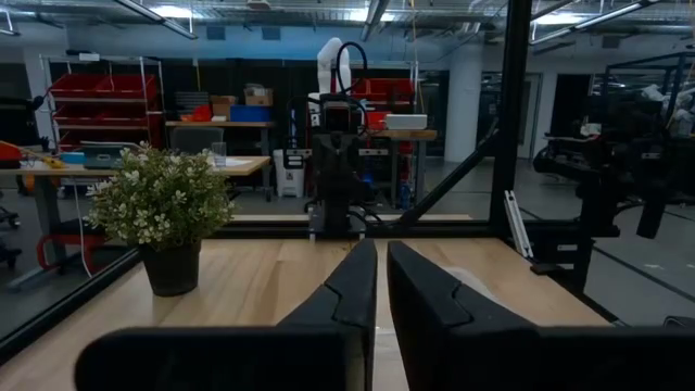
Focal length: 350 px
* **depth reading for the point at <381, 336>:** 0.4 m
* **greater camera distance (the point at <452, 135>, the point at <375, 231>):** the point at <452, 135>
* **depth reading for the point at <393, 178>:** 3.5 m
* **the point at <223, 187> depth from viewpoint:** 0.5 m
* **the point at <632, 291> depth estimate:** 2.4 m
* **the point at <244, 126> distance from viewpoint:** 4.9 m
